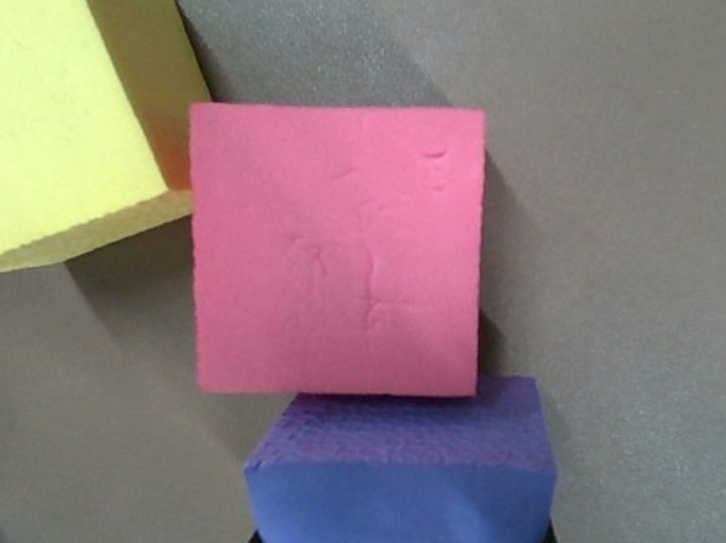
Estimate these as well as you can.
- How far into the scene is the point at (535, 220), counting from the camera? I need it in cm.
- ~19.4 centimeters
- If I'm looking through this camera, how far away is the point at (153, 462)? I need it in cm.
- ~21.8 centimeters
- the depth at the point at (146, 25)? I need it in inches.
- ~6.8 inches
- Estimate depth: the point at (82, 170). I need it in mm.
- ~147 millimeters
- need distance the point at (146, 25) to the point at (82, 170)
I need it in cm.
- ~4.5 centimeters
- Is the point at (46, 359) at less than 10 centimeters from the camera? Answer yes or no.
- no
